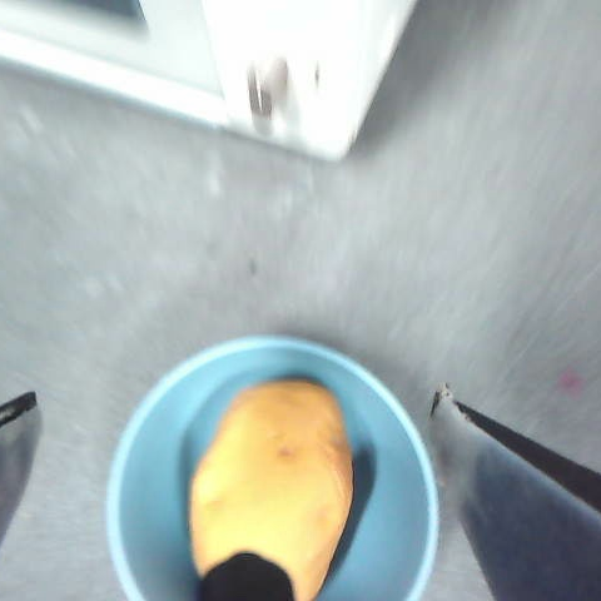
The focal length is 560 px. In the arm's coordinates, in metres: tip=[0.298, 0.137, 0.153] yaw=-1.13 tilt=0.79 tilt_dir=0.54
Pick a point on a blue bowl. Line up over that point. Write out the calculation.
Blue bowl: at (386, 550)
Spot straight below the gripper: (257, 459)
Error right in the picture ≈ 0.049 m
Error up in the picture ≈ -0.031 m
Picture right, in the arm's axes = (cos(yaw), sin(yaw)) = (cos(-1.13), sin(-1.13)) = (0.427, -0.904)
Picture up, in the arm's axes = (-sin(yaw), cos(yaw)) = (0.904, 0.427)
Move = error right * picture right + error up * picture up = 0.049 * (0.427, -0.904) + (-0.031) * (0.904, 0.427) = (-0.007, -0.058) m
Target = tip + move = (0.298, 0.137) + (-0.007, -0.058) = (0.291, 0.079) m
Length of the move = sqrt((-0.007)^2 + (-0.058)^2) = 0.058 m
Lined up before the move (within 0.02 m)? 0.058 >= 0.02, so no
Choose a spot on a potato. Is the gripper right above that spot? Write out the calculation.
Potato: at (272, 478)
Spot straight below the gripper: (257, 459)
Error right in the picture ≈ 0.006 m
Error up in the picture ≈ -0.007 m
Picture right, in the arm's axes = (cos(yaw), sin(yaw)) = (cos(-1.13), sin(-1.13)) = (0.427, -0.904)
Picture up, in the arm's axes = (-sin(yaw), cos(yaw)) = (0.904, 0.427)
Move = error right * picture right + error up * picture up = 0.006 * (0.427, -0.904) + (-0.007) * (0.904, 0.427) = (-0.004, -0.008) m
Target = tip + move = (0.298, 0.137) + (-0.004, -0.008) = (0.294, 0.129) m
Length of the move = sqrt((-0.004)^2 + (-0.008)^2) = 0.009 m
Lined up (within 0.02 m)? 0.009 < 0.02, so yes
